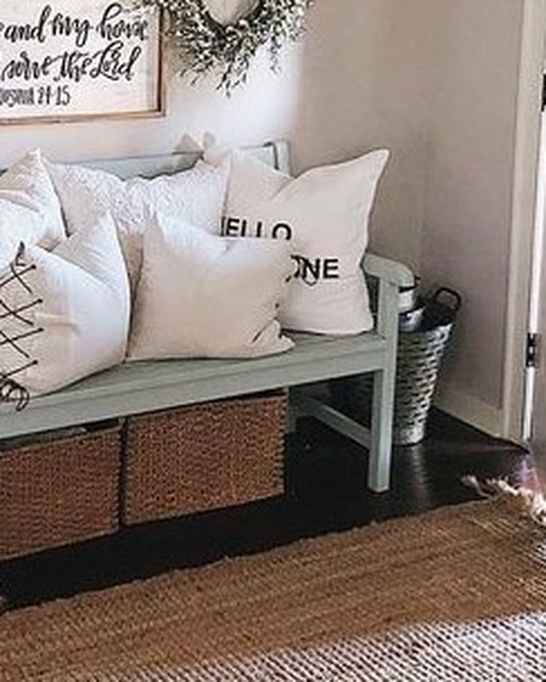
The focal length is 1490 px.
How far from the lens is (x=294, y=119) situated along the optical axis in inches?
164

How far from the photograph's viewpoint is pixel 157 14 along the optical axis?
383 cm

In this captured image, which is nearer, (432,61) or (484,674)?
(484,674)

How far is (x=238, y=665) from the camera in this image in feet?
9.82

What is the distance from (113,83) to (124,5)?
0.20 m

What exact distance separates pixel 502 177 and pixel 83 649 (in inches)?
75.0

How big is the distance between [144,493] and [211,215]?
746 mm

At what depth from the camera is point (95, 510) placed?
11.5ft

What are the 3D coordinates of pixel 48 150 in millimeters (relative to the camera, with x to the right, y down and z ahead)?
(-573, -484, 3757)

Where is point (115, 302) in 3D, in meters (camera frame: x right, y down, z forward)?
(-0.36, -0.09, 3.37)

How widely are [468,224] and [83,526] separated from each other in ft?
5.00

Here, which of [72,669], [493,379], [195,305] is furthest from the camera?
[493,379]

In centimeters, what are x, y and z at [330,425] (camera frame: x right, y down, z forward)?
(15, 23, 415)

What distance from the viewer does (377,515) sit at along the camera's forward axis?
12.3 feet

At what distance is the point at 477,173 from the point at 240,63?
79 centimetres

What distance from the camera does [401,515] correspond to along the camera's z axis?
3.74 metres

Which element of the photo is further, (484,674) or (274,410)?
(274,410)

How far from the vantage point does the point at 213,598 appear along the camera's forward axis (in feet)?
10.6

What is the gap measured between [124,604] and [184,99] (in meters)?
1.43

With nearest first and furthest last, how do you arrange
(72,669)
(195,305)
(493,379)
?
(72,669) → (195,305) → (493,379)

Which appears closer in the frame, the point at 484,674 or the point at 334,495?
the point at 484,674

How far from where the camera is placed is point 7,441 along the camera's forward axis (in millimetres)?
3444

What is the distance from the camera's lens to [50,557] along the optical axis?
3.40 m
